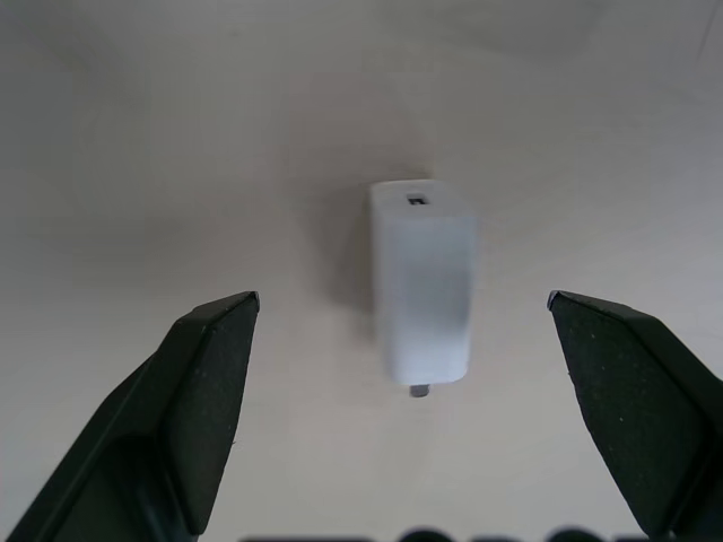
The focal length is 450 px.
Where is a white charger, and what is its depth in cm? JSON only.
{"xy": [423, 223], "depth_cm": 10.1}
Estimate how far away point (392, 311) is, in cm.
11.0
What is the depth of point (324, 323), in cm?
14.4
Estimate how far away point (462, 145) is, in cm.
12.6
